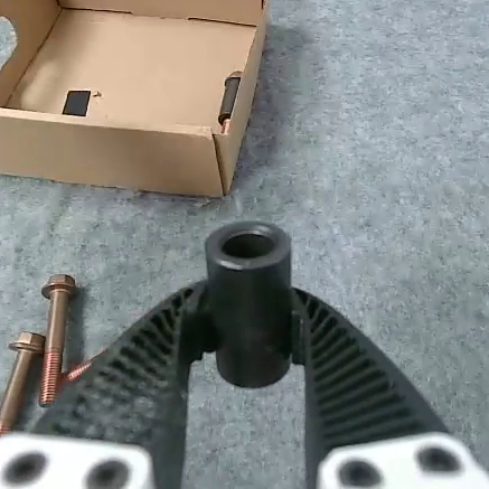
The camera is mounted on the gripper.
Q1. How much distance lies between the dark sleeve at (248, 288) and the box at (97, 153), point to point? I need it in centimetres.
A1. Just about 23.4 centimetres.

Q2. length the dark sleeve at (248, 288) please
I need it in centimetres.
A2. It comes to about 4.3 centimetres.

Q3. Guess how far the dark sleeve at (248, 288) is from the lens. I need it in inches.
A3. Roughly 4.5 inches.

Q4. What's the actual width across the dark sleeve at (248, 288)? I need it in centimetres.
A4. About 2.0 centimetres, judging by the image.

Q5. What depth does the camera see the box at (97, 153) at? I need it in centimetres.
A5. The camera is 31.5 centimetres from the box at (97, 153).

